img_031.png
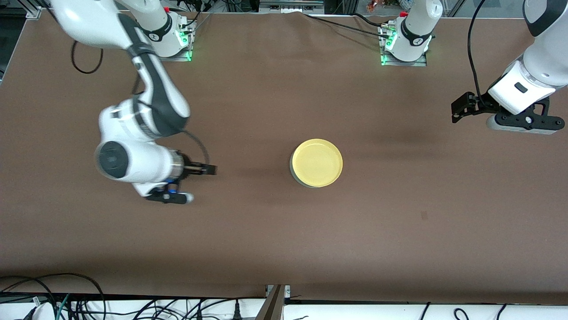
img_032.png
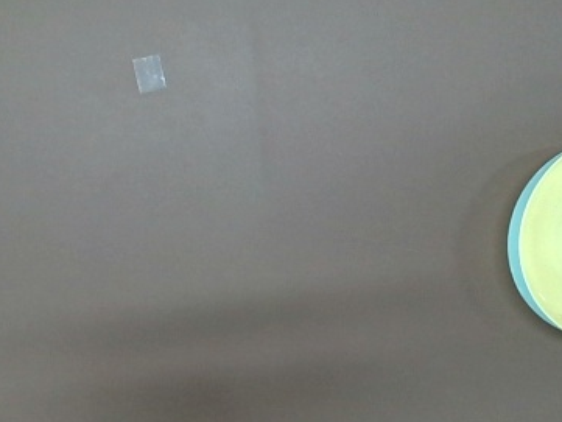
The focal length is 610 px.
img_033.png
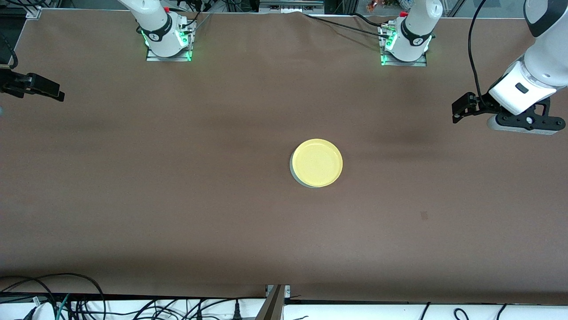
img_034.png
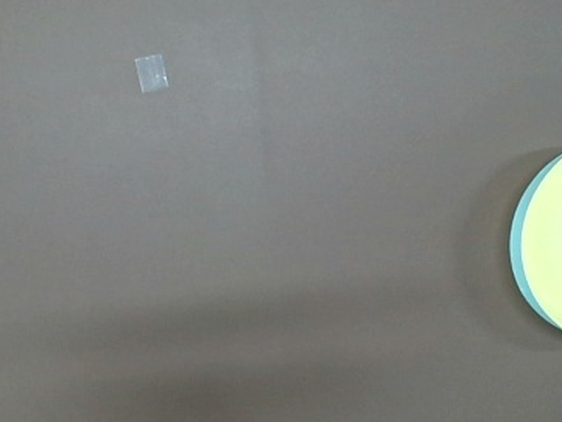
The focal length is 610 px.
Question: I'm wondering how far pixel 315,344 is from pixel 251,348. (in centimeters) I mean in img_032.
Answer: 5.8 cm

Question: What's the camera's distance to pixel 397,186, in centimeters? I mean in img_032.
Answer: 55.2 cm

